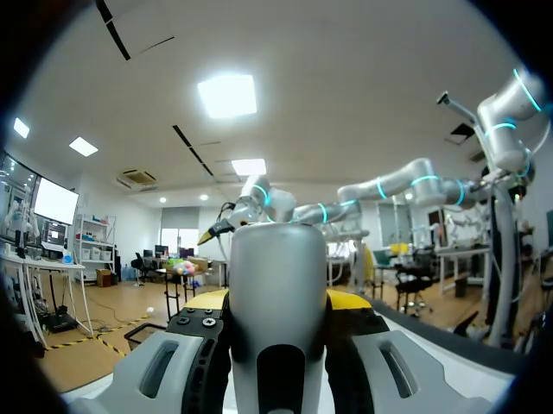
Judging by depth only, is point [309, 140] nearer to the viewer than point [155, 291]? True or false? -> true
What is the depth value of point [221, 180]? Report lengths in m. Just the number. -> 3.99
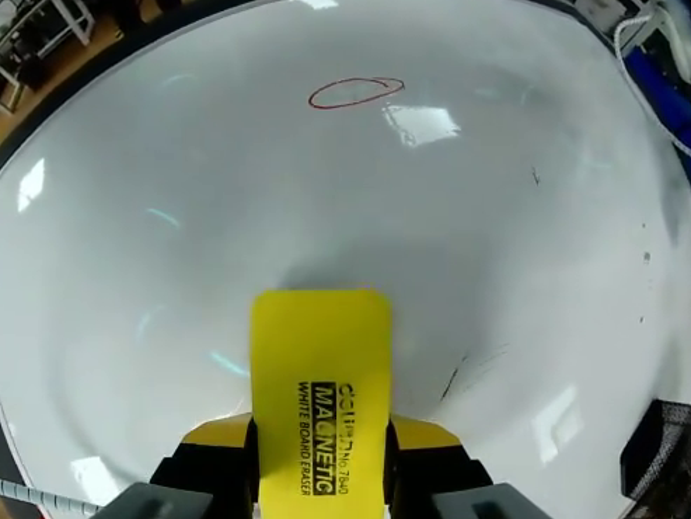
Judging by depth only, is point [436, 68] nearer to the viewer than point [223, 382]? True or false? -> false
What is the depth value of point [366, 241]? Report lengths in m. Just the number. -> 0.13
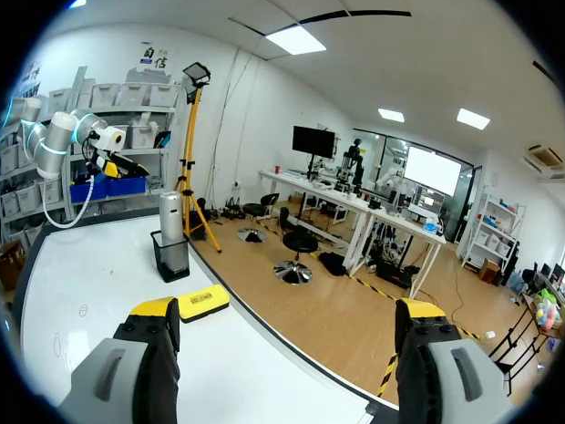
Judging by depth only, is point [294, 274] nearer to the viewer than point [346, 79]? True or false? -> true
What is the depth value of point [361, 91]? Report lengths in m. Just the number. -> 3.07
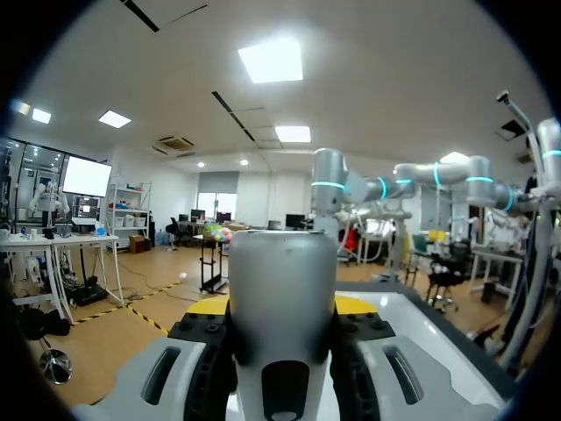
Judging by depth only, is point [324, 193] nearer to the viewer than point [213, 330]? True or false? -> false
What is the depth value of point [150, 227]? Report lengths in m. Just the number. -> 4.00
